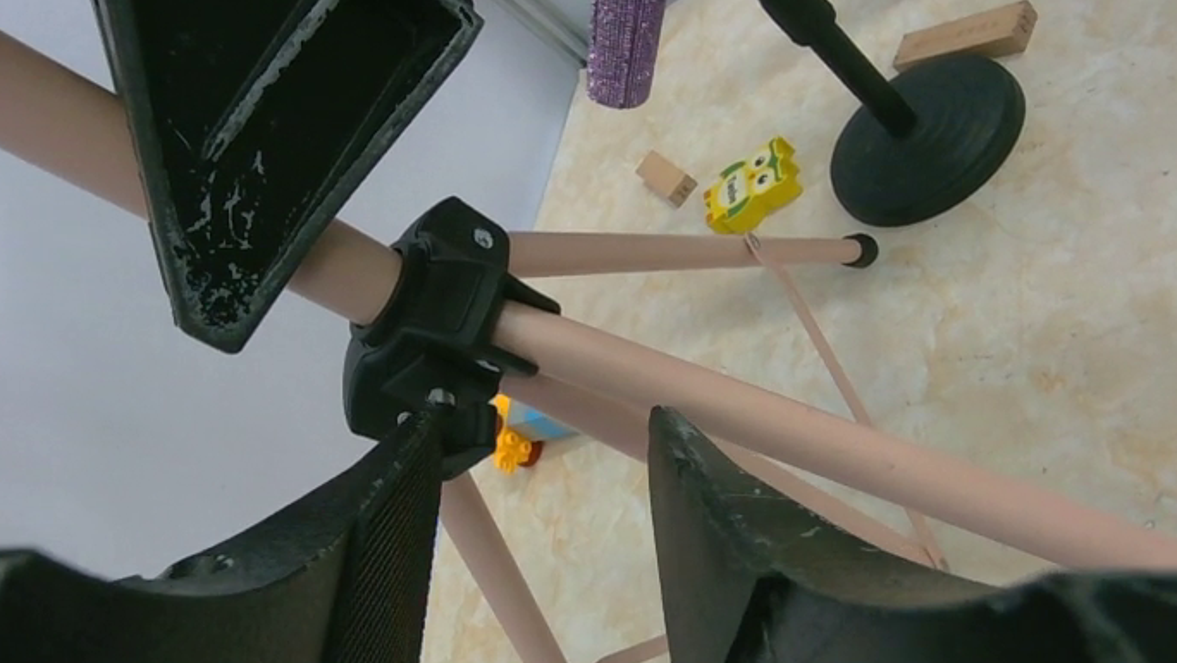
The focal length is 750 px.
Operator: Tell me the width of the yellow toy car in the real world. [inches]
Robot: I'd put it at 3 in.
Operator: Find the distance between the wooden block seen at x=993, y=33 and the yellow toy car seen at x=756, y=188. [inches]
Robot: I'd say 6 in.
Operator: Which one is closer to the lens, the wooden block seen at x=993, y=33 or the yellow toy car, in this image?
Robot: That's the wooden block.
